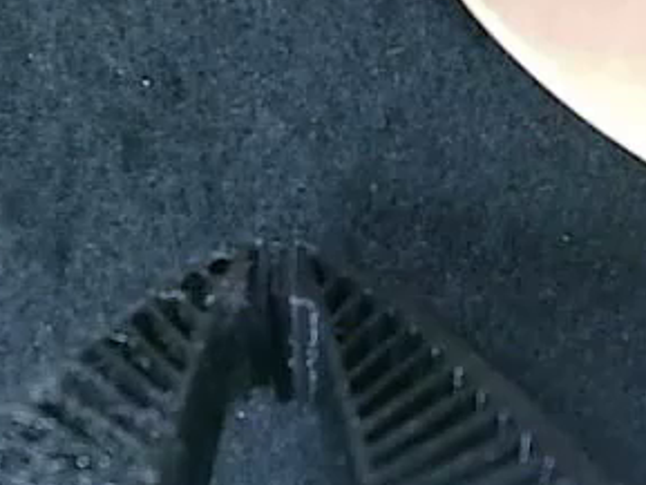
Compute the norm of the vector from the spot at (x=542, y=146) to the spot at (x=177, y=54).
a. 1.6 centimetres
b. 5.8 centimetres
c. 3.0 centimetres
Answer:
b
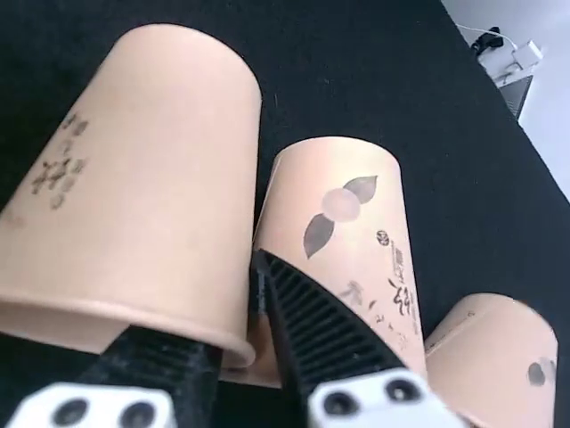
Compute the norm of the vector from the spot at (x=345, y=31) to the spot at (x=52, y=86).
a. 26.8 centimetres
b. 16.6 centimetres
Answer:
b
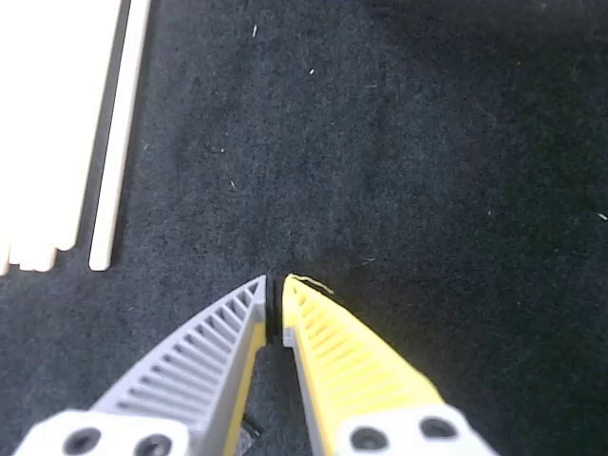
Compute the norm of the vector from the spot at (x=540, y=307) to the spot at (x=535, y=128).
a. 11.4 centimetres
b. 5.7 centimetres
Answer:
b
